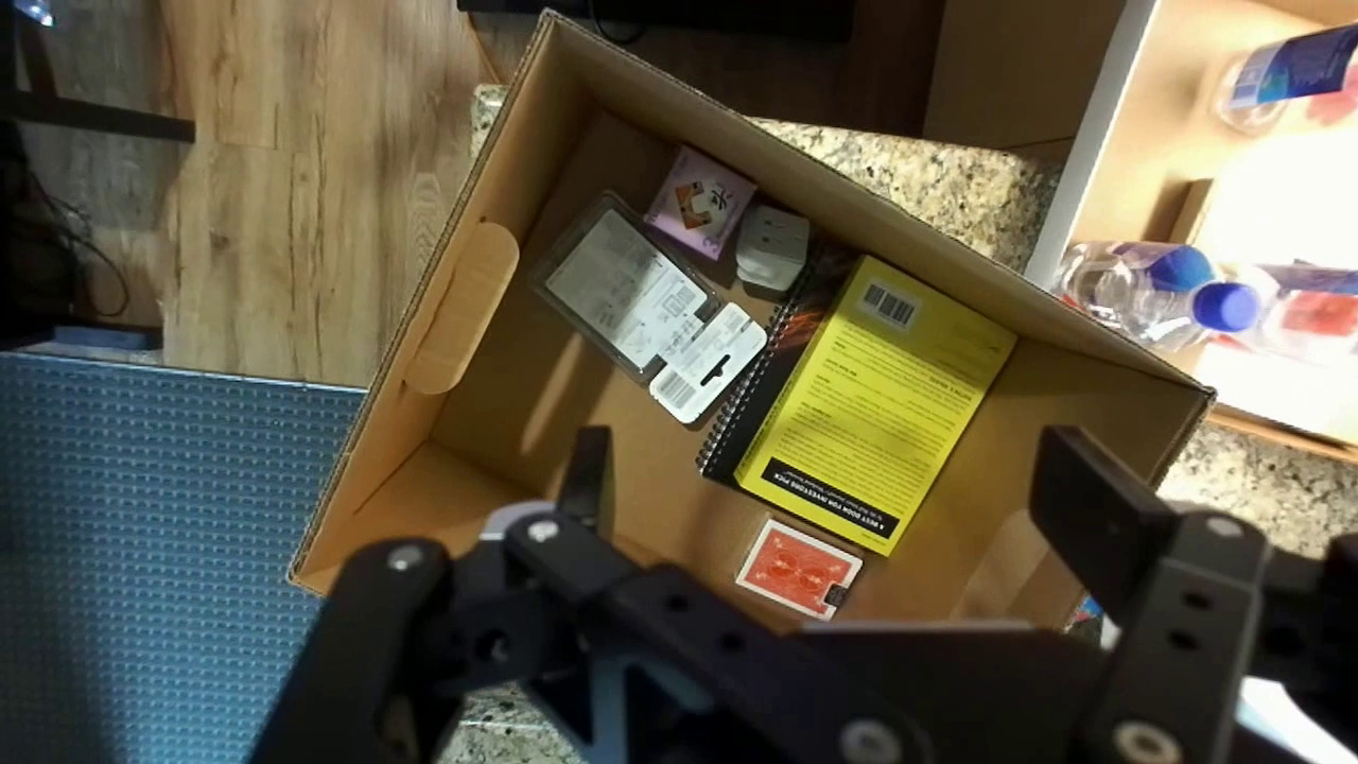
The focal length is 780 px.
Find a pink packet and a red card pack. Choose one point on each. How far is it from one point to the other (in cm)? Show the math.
Pink packet: at (700, 202), depth ≈ 56.0 cm
Red card pack: at (799, 568), depth ≈ 67.2 cm
Offset across the image ≈ 30.3 cm
Depth offset = 67.2 - 56.0 = 11.2 cm
Total distance = sqrt(offset across the image^2 + depth offset^2) = sqrt(30.3^2 + 11.2^2) = 32.3 cm
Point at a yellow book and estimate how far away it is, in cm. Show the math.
Position in the image: (875, 403)
Edges: (798, 364), (950, 453)
Size in the image = sqrt((950 - 798)^2 + (453 - 364)^2) = 176 px
Real size ≈ 14.5 cm
Distance from the camera = focal length * real size / size in the image = 780 * 14.5 / 176 = 64.3 cm
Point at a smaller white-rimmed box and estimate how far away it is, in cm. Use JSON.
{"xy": [1093, 143], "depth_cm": 60.1}
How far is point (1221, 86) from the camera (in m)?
0.617
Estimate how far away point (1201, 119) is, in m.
0.624
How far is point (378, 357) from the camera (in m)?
1.537
